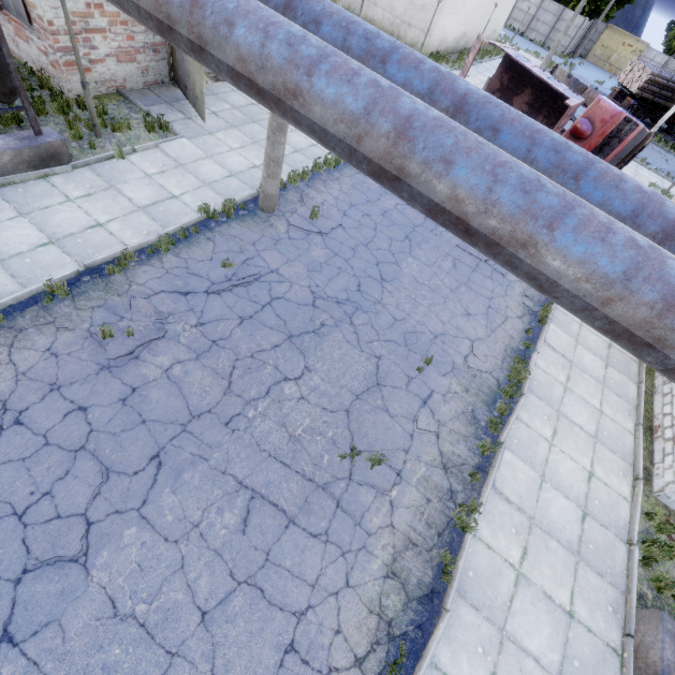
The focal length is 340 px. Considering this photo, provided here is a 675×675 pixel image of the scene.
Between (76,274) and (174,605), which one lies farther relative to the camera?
(76,274)

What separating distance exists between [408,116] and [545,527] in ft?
25.1

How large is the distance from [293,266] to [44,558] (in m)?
6.86

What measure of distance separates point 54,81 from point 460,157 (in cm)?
1363

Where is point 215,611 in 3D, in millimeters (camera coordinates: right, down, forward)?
(-1648, 3685, 4644)

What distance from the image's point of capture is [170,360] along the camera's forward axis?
646 centimetres

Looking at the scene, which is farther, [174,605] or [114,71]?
[114,71]

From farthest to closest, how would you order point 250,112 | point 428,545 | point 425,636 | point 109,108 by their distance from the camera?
point 250,112 → point 109,108 → point 428,545 → point 425,636

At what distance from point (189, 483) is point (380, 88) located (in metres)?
5.67

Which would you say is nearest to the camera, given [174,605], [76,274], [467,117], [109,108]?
[467,117]

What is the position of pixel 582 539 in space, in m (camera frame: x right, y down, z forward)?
(4.80, 3.95, 6.70)

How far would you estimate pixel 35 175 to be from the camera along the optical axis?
800cm

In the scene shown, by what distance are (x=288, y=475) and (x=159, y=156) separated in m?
9.44

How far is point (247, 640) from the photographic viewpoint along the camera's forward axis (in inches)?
180

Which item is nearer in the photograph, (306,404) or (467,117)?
(467,117)

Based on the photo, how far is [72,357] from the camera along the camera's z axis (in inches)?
236

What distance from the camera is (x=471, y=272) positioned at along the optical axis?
10.8 metres

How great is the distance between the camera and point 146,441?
18.3 ft

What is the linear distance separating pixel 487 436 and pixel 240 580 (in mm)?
5457

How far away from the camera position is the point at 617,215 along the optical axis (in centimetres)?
260

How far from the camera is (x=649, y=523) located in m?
7.29

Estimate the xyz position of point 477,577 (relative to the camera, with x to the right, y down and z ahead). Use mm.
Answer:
(2352, 4052, 5777)

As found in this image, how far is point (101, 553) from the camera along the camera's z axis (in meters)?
4.66
